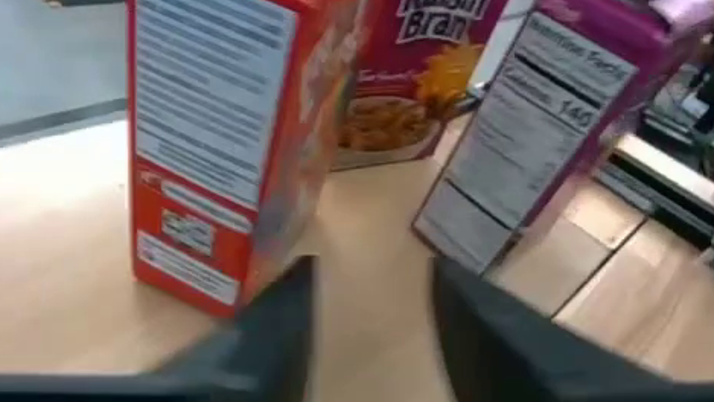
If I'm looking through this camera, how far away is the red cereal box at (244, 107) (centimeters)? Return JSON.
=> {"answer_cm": 11.3}
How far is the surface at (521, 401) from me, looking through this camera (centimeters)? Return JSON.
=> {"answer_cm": 6.8}
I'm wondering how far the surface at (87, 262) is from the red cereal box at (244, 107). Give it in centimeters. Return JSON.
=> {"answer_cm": 10.4}
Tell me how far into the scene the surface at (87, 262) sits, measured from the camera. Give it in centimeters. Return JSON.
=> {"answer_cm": 17.4}
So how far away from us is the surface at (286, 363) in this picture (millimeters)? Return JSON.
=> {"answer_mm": 68}
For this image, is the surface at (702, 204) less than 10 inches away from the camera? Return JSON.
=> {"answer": false}
